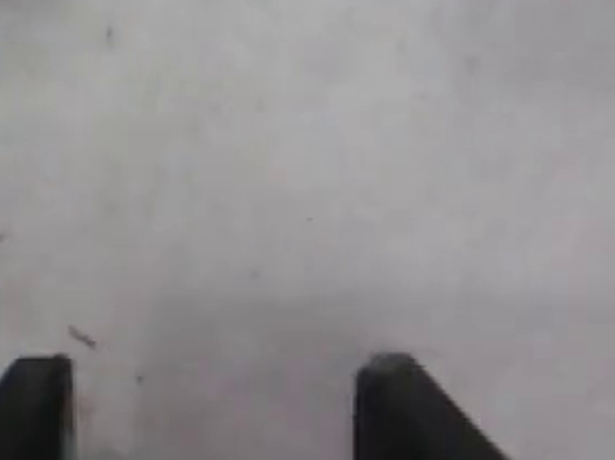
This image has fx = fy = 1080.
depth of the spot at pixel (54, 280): 5in
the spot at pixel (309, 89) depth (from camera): 5in
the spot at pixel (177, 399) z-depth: 6in
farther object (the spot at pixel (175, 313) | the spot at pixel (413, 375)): The spot at pixel (175, 313)
